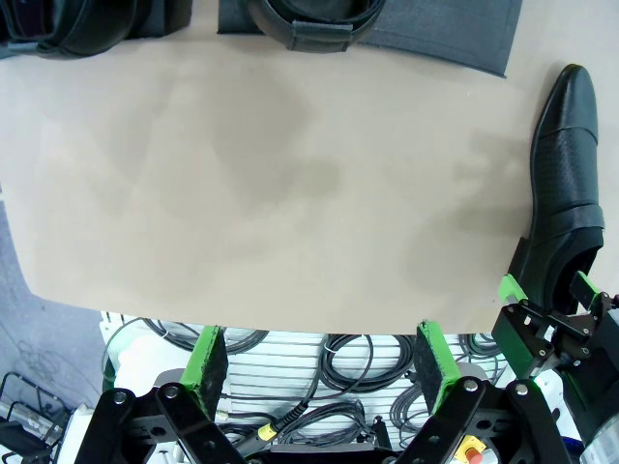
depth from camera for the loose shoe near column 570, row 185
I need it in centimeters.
About 26.2 centimeters from the camera.
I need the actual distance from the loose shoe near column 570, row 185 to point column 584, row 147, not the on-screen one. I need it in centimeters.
Estimated: 4.5 centimeters.
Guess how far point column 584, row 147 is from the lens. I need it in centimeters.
Its depth is about 25.8 centimeters.
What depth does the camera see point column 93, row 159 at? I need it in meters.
It's about 0.290 meters away.
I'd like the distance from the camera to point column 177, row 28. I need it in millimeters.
Approximately 223 millimeters.
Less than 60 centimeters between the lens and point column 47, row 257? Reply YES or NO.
YES.
